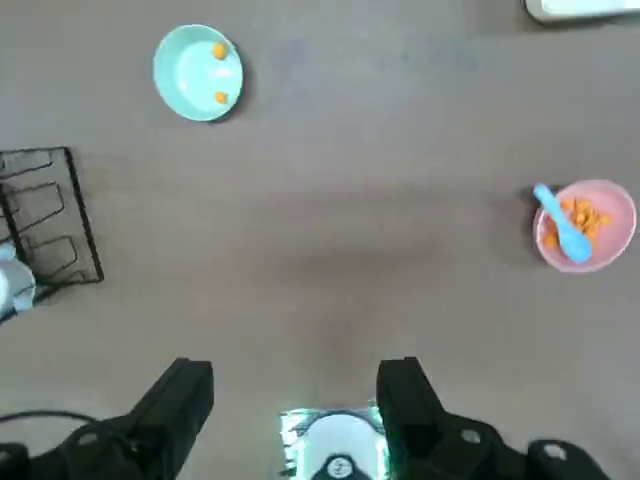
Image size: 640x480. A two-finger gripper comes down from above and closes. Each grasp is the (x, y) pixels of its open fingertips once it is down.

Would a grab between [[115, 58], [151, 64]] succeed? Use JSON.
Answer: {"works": false, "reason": "misses"}

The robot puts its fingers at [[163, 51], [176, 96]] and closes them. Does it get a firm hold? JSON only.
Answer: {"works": false, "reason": "finger_hits_object"}

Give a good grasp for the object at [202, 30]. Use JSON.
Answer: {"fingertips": [[207, 61], [214, 22]]}

